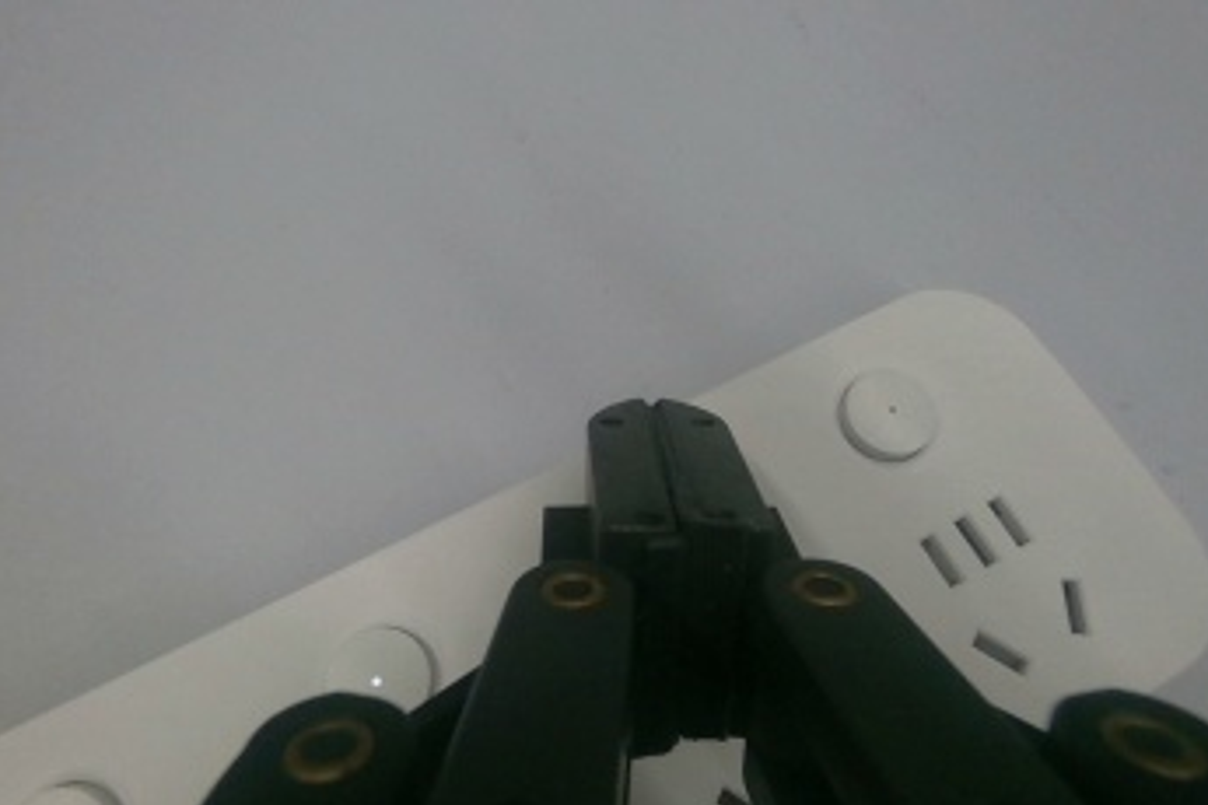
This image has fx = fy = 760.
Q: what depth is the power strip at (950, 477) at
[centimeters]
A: Depth: 11.1 centimeters.
